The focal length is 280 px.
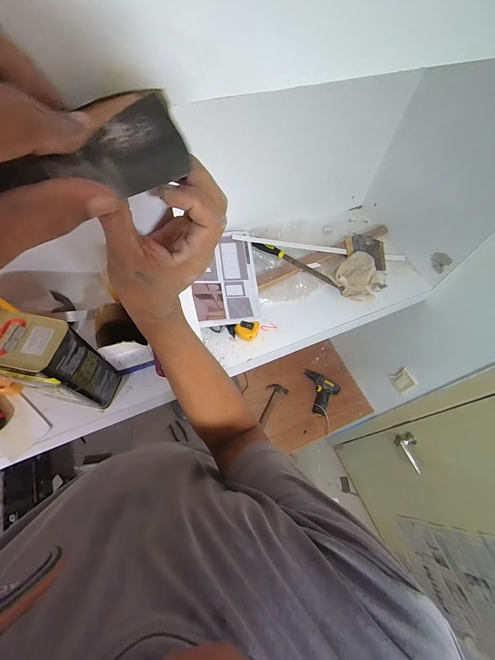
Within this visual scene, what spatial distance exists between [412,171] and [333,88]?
33.2 centimetres

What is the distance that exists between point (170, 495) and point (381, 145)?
3.119 feet

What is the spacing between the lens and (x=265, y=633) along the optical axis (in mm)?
163

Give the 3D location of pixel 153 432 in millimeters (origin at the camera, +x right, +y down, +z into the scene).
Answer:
(-438, 476, 1289)

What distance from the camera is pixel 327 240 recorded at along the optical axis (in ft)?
2.921

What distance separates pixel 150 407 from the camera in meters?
0.687

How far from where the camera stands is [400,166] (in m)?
0.863

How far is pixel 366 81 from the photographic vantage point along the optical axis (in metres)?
0.707

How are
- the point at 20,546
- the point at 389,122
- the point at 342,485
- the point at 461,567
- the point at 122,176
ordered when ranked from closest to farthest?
the point at 122,176 → the point at 20,546 → the point at 389,122 → the point at 461,567 → the point at 342,485

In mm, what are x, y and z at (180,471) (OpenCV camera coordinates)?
(-80, 170, 332)

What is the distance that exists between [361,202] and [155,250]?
3.075ft

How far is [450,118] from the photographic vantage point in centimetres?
75.9

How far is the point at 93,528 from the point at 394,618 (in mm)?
236

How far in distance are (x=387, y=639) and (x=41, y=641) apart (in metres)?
0.197

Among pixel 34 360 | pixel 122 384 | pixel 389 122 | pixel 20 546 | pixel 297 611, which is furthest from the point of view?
pixel 389 122

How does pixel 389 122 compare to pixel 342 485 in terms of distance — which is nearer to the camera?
pixel 389 122

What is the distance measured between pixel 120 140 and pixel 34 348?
1.338 ft

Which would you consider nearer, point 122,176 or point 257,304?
point 122,176

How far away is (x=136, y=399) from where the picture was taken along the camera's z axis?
0.674 m

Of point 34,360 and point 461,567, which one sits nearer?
point 34,360

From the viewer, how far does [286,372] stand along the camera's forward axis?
146.4 cm

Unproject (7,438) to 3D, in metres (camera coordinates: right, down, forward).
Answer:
(-0.511, 0.231, 0.590)

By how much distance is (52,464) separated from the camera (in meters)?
1.187
